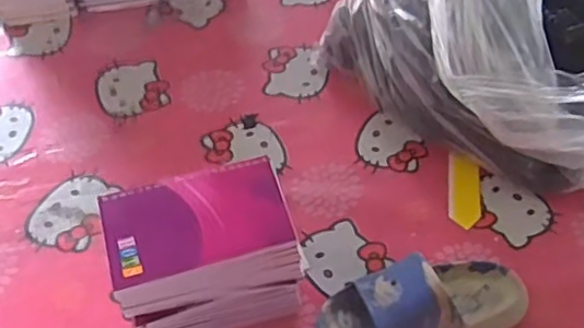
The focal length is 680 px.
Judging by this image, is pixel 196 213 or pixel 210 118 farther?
pixel 210 118

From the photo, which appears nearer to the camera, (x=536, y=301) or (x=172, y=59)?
(x=536, y=301)

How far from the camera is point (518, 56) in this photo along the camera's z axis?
1.907 feet

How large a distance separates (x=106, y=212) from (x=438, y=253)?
291 mm

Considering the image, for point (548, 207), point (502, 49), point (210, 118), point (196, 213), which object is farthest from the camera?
point (210, 118)

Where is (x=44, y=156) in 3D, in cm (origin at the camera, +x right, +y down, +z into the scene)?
(-24.6, -0.7, 69.0)

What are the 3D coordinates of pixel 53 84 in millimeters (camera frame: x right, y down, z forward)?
(-260, -87, 755)

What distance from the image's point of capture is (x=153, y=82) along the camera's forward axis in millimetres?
749

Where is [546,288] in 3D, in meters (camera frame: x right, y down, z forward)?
(0.224, 0.109, 0.588)

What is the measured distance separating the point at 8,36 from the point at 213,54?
24.2 cm

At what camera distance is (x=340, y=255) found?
24.07 inches

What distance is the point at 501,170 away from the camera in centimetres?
63.2

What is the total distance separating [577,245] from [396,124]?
213 millimetres

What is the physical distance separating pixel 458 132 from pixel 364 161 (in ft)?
0.32

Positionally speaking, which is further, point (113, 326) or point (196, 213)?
point (113, 326)

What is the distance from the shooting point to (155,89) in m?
0.74

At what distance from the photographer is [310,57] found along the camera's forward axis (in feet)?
2.52

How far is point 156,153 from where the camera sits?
0.69 metres

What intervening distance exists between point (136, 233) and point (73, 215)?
0.579 feet

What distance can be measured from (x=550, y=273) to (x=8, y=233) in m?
0.49

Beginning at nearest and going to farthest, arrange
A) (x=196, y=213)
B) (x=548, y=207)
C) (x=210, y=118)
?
(x=196, y=213), (x=548, y=207), (x=210, y=118)

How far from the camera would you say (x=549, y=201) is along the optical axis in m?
0.64

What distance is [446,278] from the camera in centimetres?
58.5
